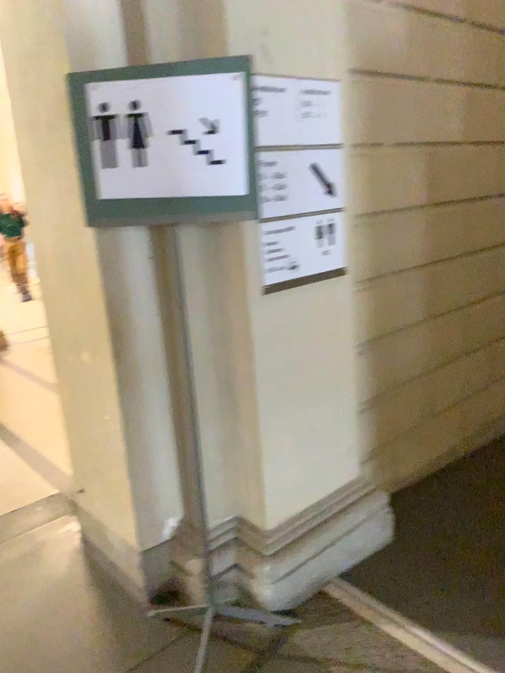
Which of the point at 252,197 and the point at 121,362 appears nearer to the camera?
the point at 252,197

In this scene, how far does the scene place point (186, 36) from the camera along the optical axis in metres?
1.70

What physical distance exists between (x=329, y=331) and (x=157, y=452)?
0.78 metres

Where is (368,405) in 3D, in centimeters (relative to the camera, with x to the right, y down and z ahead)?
(53, 33, 260)

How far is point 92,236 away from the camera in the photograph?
5.95ft

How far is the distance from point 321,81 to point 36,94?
37.3 inches

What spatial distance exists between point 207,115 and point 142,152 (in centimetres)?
20

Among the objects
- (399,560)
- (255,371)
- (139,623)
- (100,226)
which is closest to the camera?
(100,226)

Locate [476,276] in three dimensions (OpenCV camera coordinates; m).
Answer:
(1.24, -0.33, 3.13)

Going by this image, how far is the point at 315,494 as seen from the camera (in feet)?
7.26

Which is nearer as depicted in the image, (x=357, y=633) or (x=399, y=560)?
(x=357, y=633)

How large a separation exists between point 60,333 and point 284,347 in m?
0.90

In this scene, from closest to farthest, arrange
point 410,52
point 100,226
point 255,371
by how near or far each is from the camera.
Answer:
point 100,226 → point 255,371 → point 410,52

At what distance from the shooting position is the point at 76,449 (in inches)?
90.6

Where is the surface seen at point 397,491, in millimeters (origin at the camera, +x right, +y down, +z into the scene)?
(731, 800, 2854)

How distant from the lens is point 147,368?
1983mm

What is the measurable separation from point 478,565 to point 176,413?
1349 millimetres

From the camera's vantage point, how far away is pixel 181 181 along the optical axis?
151 centimetres

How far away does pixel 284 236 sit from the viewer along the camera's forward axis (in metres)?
1.89

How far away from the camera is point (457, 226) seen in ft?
9.61

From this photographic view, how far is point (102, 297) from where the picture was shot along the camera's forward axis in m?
1.86

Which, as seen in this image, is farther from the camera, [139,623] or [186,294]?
[139,623]

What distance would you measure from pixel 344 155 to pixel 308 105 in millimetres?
271
